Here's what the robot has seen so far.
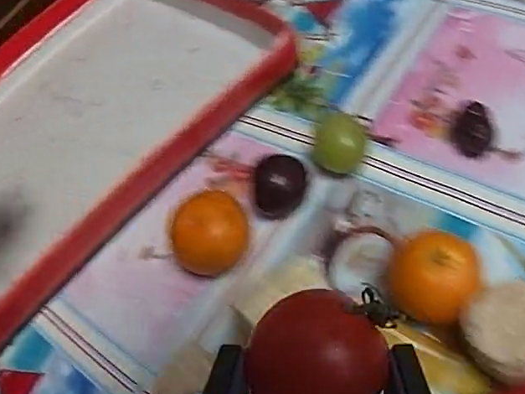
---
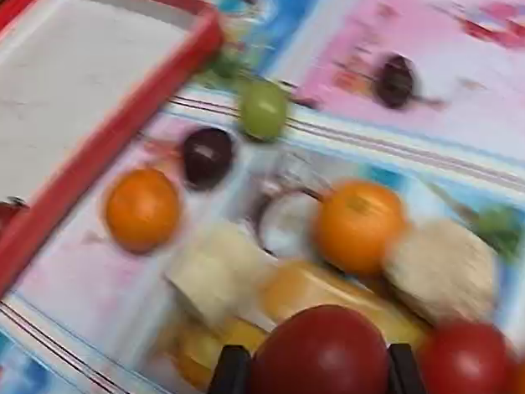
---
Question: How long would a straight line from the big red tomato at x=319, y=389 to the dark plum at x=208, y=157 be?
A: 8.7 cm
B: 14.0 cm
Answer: B

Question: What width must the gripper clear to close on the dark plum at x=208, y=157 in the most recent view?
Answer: 2.5 cm

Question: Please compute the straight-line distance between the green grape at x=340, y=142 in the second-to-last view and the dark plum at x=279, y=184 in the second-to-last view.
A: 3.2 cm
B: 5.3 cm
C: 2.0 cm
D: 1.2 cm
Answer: A

